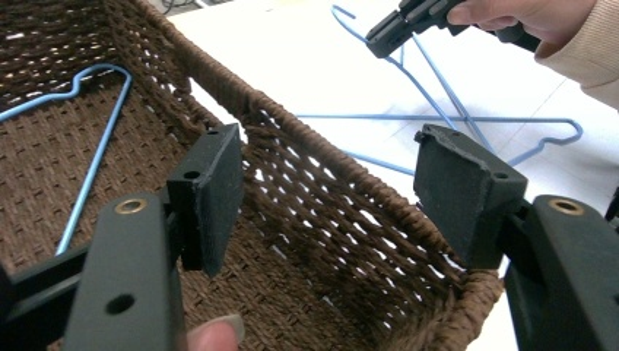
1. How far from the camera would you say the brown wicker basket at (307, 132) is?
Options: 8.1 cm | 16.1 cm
16.1 cm
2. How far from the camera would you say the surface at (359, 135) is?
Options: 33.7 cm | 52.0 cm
33.7 cm
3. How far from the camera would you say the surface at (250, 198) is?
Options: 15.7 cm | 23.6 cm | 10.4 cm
23.6 cm
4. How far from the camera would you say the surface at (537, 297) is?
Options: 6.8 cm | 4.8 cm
6.8 cm
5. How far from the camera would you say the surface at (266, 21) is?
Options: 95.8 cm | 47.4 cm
47.4 cm
